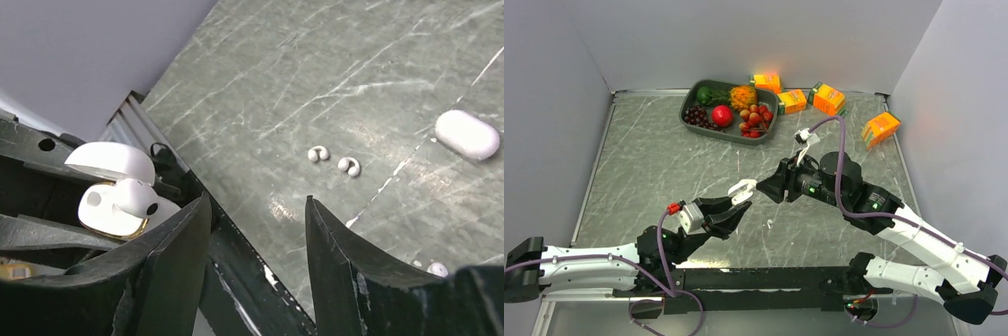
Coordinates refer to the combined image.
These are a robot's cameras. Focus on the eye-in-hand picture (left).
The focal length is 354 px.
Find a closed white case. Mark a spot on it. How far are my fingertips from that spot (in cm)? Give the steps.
Where the fingertips would meet: pixel (255, 205), depth: about 14.9 cm
Closed white case: pixel (467, 134), depth: about 36.9 cm
Forward = object depth - fingertip depth = 36.9 - 14.9 = 22.0 cm
Right of the fingertips: about 21.5 cm
Down from the fingertips: about -4.7 cm
Straight-line distance = sqrt(forward^2 + right^2 + down^2) = sqrt(22.0^2 + 21.5^2 + (-4.7)^2) = 31.1 cm
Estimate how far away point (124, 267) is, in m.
0.075
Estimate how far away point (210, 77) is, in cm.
64.7
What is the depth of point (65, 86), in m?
0.672
